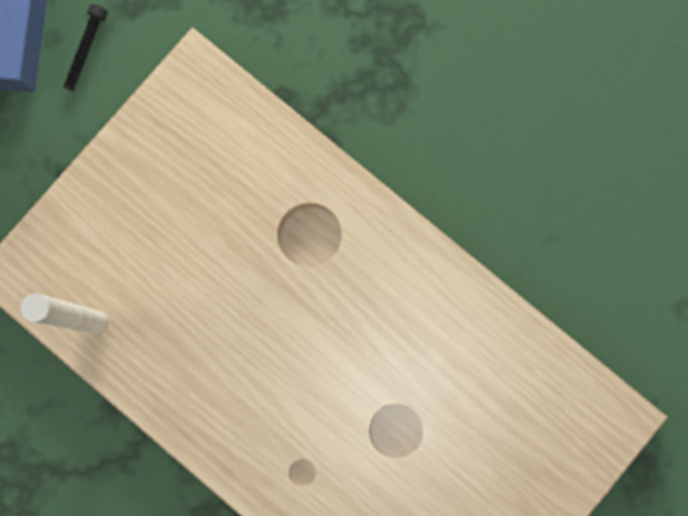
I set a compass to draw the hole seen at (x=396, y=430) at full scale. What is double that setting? Approx. 17 mm.
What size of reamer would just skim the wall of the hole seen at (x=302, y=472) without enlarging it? Approx. 8 mm.
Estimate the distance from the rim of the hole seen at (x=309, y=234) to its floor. Approx. 7 mm.
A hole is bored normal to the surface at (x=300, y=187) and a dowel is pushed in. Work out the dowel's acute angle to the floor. Approx. 90°.
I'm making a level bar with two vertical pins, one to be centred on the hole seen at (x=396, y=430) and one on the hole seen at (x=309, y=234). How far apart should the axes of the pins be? Approx. 68 mm.
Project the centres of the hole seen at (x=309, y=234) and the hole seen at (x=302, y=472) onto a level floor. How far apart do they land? Approx. 75 mm.
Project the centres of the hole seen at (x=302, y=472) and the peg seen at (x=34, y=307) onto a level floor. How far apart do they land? Approx. 80 mm.
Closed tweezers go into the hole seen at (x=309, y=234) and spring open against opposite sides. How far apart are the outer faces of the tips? Approx. 21 mm.
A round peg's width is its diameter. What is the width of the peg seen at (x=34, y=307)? Approx. 7 mm.
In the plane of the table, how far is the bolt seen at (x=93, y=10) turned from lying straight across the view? Approx. 71°.
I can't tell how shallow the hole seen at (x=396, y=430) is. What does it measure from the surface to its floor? Approx. 7 mm.
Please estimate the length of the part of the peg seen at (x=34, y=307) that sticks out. Approx. 45 mm.
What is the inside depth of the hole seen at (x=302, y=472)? Approx. 3 mm.
